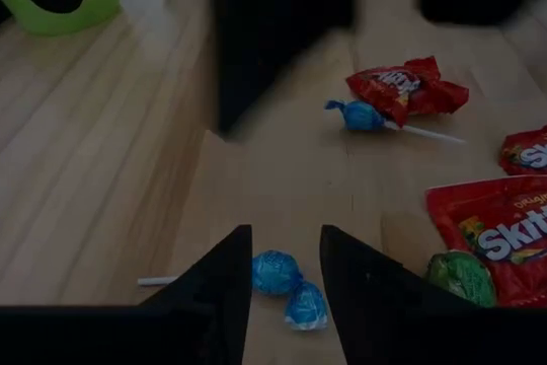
Would a rule saying the gripper must be to the left of the red packets at 511,228, in the camera's view, be satisfied?
Options: no | yes
Answer: yes
If the blue lollipop at 277,273 is dragged toward the red packets at 511,228, which side of the blue lollipop at 277,273 leads, right or left?
Options: left | right
Answer: right
